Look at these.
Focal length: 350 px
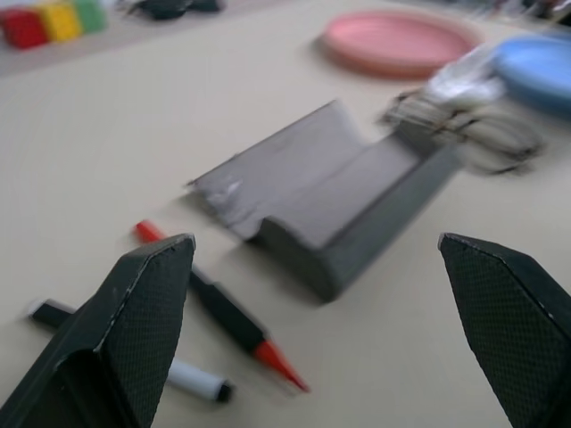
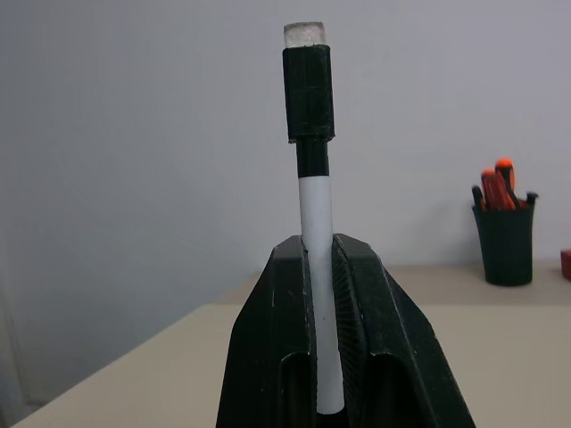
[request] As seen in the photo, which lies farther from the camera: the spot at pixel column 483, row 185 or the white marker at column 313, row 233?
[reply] the spot at pixel column 483, row 185
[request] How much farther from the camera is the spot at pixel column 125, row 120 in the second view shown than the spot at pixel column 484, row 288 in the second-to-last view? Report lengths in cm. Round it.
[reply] 72cm
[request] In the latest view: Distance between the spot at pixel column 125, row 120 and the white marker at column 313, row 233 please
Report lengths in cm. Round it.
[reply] 83cm
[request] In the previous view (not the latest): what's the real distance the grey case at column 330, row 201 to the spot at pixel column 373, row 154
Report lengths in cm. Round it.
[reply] 7cm
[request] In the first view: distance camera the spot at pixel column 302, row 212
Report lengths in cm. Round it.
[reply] 23cm
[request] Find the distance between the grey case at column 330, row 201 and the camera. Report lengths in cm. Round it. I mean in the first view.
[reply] 24cm
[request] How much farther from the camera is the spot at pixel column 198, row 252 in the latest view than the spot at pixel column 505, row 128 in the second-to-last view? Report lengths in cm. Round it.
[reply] 47cm
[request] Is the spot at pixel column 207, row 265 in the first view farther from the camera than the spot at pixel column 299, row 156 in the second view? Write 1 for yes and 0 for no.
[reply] 1
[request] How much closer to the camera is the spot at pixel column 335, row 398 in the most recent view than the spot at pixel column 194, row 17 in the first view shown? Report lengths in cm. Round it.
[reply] 50cm
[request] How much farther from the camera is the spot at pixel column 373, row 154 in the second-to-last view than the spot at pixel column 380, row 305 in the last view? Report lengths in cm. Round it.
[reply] 22cm
